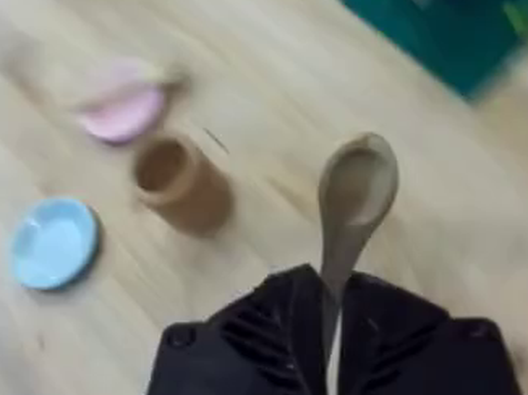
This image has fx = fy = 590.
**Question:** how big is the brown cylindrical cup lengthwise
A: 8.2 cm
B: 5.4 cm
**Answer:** A

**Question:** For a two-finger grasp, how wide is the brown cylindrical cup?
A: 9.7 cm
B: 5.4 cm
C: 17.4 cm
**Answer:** B

